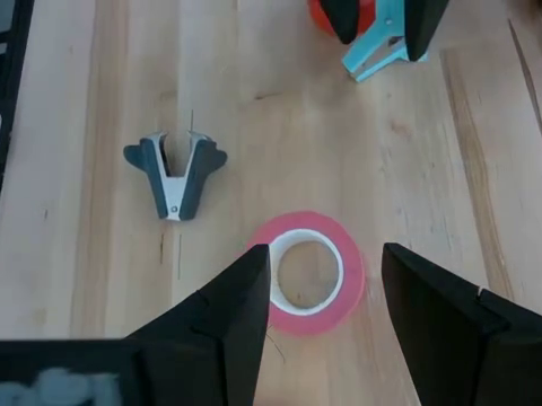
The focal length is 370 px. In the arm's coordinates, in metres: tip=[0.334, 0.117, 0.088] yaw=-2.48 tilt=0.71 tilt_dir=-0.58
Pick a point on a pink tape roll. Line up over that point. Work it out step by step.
Pink tape roll: pixel (304, 271)
Going straight down, the gripper lands at: (362, 285)
Gap right in the picture: about -0.034 m
Gap up in the picture: about 0.010 m
Picture right, in the arm's axes = (cos(yaw), sin(yaw)) = (cos(-2.48), sin(-2.48)) = (-0.789, -0.614)
Picture up, in the arm's axes = (-sin(yaw), cos(yaw)) = (0.614, -0.789)
Move = gap right * picture right + gap up * picture up = -0.034 * (-0.789, -0.614) + 0.010 * (0.614, -0.789) = (0.033, 0.013) m
Goal = tip + move = (0.334, 0.117) + (0.033, 0.013) = (0.367, 0.130) m
Distance to move = sqrt(0.033^2 + 0.013^2) = 0.035 m
Lined up to begin with (within 0.02 m)? 0.035 >= 0.02, so no
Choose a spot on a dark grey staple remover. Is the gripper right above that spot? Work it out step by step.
Dark grey staple remover: pixel (174, 197)
Going straight down, the gripper lands at: (362, 285)
Gap right in the picture: about -0.109 m
Gap up in the picture: about 0.053 m
Picture right, in the arm's axes = (cos(yaw), sin(yaw)) = (cos(-2.48), sin(-2.48)) = (-0.789, -0.614)
Picture up, in the arm's axes = (-sin(yaw), cos(yaw)) = (0.614, -0.789)
Move = gap right * picture right + gap up * picture up = -0.109 * (-0.789, -0.614) + 0.053 * (0.614, -0.789) = (0.119, 0.025) m
Goal = tip + move = (0.334, 0.117) + (0.119, 0.025) = (0.453, 0.142) m
Distance to move = sqrt(0.119^2 + 0.025^2) = 0.122 m
Lined up (within 0.02 m)? 0.122 >= 0.02, so no
